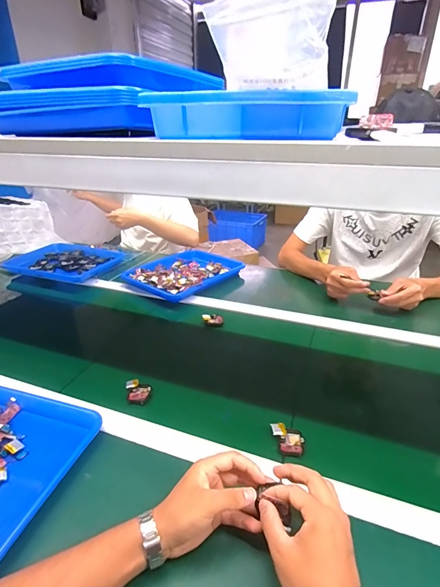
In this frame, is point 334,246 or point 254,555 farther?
point 334,246

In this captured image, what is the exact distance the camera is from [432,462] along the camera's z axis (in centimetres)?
49.5

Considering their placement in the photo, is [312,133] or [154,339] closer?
[312,133]

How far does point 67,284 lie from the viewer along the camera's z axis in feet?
3.356

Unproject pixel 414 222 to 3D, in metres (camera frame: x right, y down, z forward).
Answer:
(0.564, -0.207, 0.981)

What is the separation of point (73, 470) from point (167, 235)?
898mm

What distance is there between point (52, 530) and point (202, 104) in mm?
513

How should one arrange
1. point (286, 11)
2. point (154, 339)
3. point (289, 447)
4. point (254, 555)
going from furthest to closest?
point (154, 339), point (289, 447), point (254, 555), point (286, 11)

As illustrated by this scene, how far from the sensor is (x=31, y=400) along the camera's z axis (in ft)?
1.866

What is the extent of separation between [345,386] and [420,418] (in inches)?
9.09

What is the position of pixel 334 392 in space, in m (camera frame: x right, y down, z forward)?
(0.400, 0.343, 1.176)

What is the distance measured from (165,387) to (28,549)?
0.909 ft

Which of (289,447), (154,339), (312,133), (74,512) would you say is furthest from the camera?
(154,339)

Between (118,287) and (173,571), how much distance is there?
2.511ft

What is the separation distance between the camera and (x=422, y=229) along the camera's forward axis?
0.973 metres

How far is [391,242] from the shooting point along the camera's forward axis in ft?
3.353

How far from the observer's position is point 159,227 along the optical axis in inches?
47.81

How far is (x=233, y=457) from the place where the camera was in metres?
0.394

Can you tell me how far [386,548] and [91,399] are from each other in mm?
478

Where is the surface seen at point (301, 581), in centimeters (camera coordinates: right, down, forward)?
(7.2, 25.4, 29.8)

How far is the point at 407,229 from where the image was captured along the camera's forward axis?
99.3 centimetres

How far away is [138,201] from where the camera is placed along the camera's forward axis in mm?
1316

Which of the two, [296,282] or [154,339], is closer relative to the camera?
[296,282]
